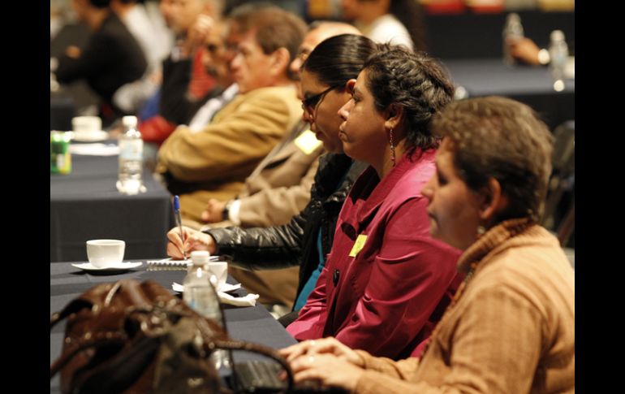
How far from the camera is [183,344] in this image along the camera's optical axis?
2.43m

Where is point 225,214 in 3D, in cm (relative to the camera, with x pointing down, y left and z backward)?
(6, 32, -629)

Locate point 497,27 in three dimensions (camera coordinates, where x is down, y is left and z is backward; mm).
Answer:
(-1815, -1975, -18159)

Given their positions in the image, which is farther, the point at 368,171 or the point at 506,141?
the point at 368,171

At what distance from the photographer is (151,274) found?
4404 millimetres

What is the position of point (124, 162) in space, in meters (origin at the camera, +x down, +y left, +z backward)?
(-0.13, 0.73, -6.55)

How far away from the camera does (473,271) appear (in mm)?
2805

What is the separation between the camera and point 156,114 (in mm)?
11190

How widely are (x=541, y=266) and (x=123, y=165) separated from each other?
4.06m

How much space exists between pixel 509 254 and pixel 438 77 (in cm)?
127

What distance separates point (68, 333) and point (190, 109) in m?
7.60

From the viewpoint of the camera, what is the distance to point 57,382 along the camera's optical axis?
298 cm

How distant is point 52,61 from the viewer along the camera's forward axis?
14.9 meters

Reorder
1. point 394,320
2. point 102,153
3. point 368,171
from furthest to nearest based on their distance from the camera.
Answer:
point 102,153 > point 368,171 > point 394,320

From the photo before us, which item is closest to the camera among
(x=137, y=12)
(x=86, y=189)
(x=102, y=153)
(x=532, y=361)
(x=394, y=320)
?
(x=532, y=361)

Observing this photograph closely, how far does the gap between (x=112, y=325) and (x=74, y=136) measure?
7116mm

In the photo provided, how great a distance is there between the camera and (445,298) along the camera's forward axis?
3.56m

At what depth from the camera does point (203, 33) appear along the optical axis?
420 inches

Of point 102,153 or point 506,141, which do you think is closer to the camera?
point 506,141

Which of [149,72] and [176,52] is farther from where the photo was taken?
[149,72]

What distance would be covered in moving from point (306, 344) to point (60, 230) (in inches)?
126

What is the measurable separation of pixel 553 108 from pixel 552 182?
57 cm

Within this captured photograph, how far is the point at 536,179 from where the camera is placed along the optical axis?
271 centimetres
